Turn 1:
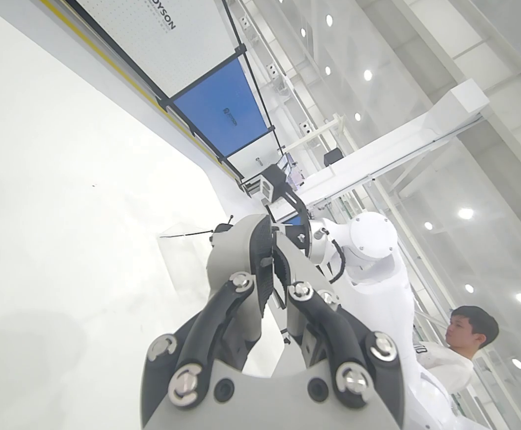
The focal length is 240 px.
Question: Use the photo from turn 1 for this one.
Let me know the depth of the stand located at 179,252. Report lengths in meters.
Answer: about 0.4 metres

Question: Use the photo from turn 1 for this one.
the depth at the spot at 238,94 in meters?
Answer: about 2.6 metres

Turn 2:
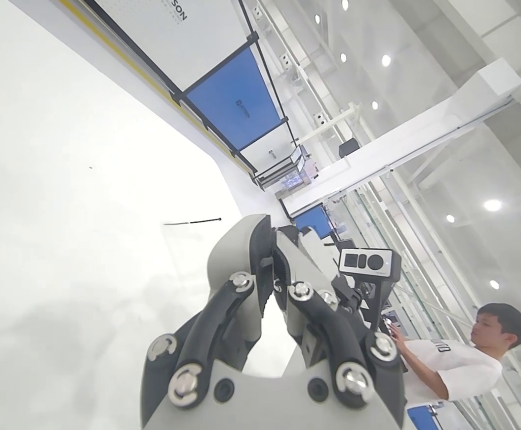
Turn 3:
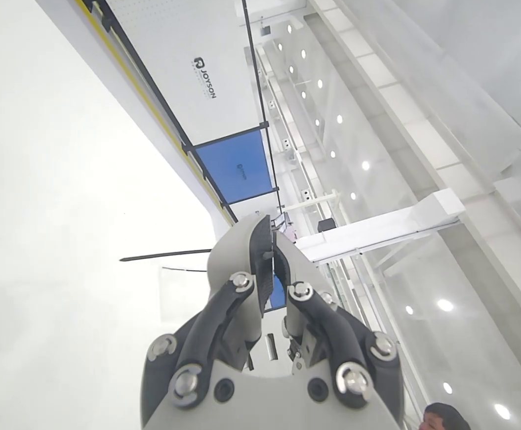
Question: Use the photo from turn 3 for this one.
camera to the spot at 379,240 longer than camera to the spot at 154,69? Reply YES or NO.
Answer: YES

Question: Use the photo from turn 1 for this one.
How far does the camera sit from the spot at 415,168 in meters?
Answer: about 3.7 metres

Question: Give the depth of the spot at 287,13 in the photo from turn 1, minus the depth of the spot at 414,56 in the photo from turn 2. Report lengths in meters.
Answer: 1.7 metres

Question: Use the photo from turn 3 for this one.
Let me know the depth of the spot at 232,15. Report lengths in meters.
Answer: about 1.8 metres

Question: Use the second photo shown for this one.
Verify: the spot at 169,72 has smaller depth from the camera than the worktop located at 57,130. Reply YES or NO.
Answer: NO

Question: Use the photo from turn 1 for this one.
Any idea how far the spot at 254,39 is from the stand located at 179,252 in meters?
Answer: about 5.4 metres

